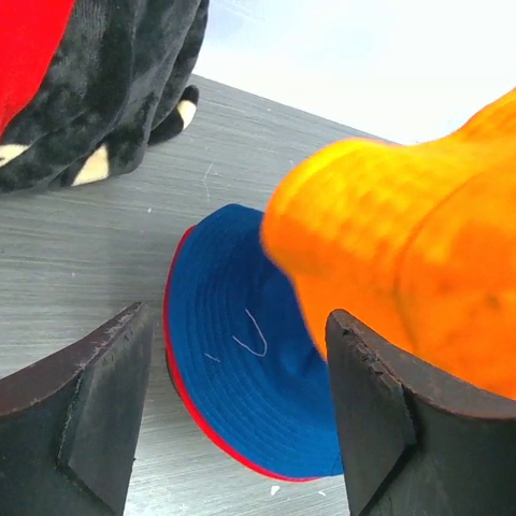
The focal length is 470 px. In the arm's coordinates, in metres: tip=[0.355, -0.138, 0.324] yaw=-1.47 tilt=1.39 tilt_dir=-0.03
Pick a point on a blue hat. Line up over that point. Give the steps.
Blue hat: at (248, 371)
Spot straight below the gripper: (36, 426)
Error right in the picture ≈ 0.107 m
Error up in the picture ≈ 0.028 m
Picture right, in the arm's axes = (cos(yaw), sin(yaw)) = (cos(-1.47), sin(-1.47)) = (0.101, -0.995)
Picture up, in the arm's axes = (-sin(yaw), cos(yaw)) = (0.995, 0.101)
Move = error right × picture right + error up × picture up = 0.107 × (0.101, -0.995) + 0.028 × (0.995, 0.101) = (0.039, -0.104) m
New position = tip + move = (0.355, -0.138) + (0.039, -0.104) = (0.394, -0.242) m
Length of the move = √(0.039² + (-0.104)²) = 0.111 m
Lined up already (within 0.02 m)? 0.111 ≥ 0.02, so no
